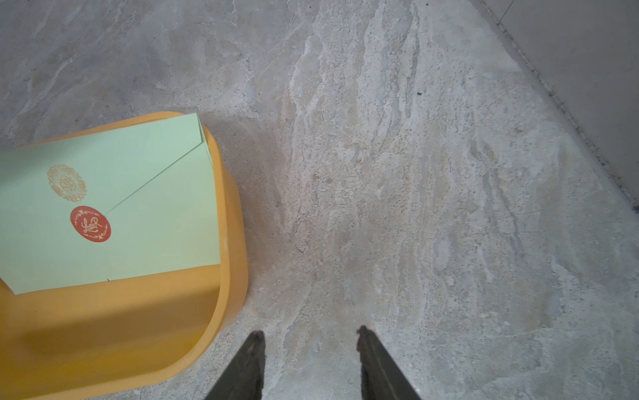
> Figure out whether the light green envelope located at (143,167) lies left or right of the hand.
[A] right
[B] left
B
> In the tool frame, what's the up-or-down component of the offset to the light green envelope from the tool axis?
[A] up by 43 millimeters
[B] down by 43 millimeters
A
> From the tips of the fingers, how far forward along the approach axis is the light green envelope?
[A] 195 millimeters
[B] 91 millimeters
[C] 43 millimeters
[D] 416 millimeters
B
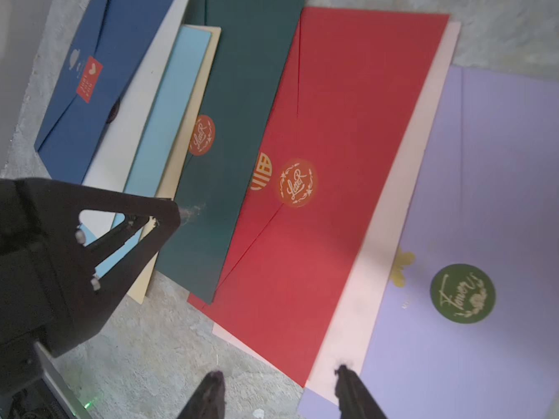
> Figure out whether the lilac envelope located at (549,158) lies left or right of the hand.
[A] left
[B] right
B
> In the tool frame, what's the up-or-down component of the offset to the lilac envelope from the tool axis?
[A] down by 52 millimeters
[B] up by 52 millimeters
B
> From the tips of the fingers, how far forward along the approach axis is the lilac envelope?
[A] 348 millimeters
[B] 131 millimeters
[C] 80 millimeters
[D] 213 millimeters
C
